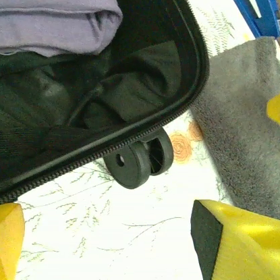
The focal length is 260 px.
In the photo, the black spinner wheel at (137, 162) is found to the right of the gripper.
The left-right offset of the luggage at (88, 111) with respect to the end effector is 14 millimeters left.
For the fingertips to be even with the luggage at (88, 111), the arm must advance 107 millimeters.
